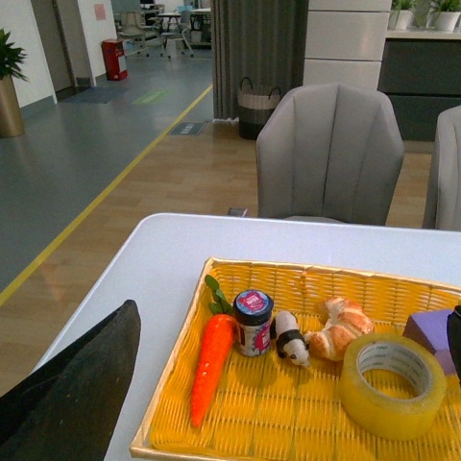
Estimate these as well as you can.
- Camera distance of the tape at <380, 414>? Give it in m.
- About 0.40 metres
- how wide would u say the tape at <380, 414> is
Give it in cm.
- About 11 centimetres
